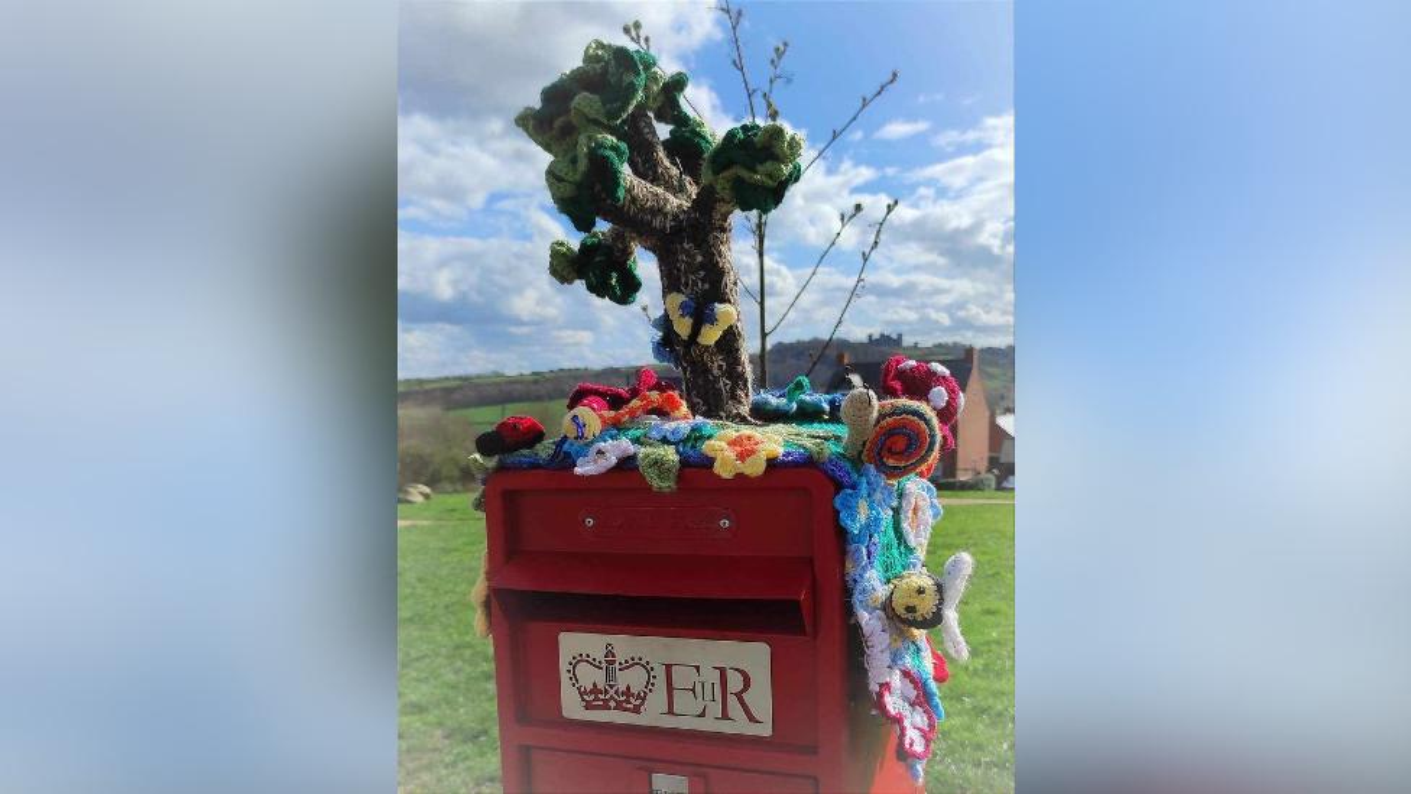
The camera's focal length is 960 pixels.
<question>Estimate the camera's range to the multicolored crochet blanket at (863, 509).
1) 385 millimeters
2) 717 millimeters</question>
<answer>2</answer>
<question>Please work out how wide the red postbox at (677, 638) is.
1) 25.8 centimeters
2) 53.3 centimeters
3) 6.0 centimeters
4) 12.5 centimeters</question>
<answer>1</answer>
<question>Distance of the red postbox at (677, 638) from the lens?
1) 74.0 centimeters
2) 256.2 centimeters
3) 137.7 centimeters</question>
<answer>1</answer>
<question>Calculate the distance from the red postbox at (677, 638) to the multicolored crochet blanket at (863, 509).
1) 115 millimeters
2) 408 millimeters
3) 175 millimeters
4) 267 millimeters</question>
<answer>3</answer>
